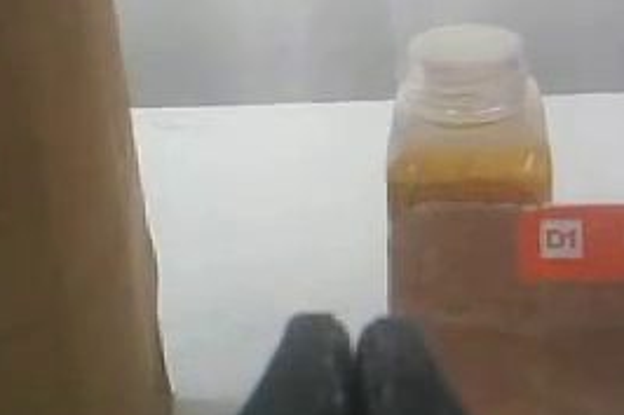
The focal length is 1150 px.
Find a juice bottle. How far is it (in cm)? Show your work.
Position in the image: (468, 123)
Edges: (393, 127), (542, 109)
Span in the image = √((542 − 393)² + (127 − 109)²) = 150 px
Physical span ≈ 4.9 cm
Distance = focal length × physical span ÷ span in the image = 1150 × 4.9 ÷ 150 = 37.6 cm
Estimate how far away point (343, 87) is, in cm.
84.1
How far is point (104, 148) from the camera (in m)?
0.30
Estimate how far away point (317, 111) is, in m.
0.77
